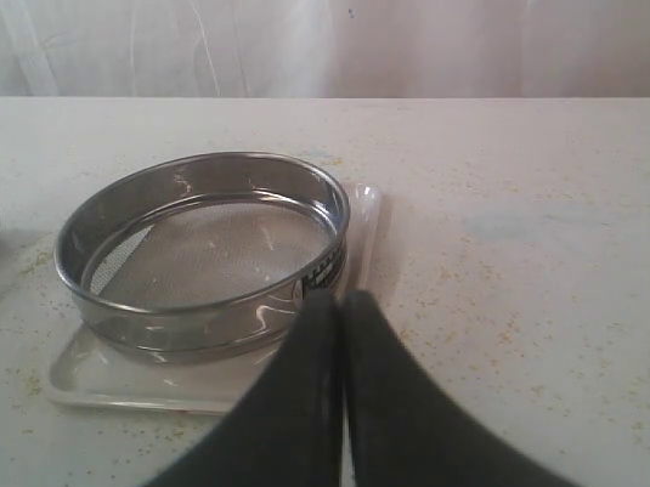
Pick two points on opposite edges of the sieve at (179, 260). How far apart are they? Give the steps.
Actual size: about 18.6 cm
Edge pixels: (63, 280), (345, 233)
Size in pixels = sqrt((345 - 63)^2 + (280 - 233)^2) = 286 px
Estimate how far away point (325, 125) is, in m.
0.707
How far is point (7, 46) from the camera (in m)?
0.979
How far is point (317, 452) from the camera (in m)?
0.066
